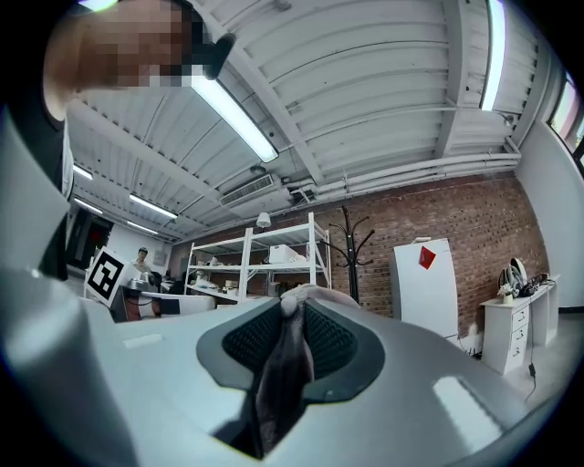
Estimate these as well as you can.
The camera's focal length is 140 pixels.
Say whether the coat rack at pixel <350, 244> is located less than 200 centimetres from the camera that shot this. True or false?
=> true
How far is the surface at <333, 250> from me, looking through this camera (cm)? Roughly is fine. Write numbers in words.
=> one hundred ninety-one centimetres
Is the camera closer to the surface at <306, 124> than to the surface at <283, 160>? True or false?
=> true
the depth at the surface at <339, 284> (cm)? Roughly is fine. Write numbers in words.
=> one hundred seventy-one centimetres
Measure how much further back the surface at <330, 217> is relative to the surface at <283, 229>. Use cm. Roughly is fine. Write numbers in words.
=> forty-seven centimetres
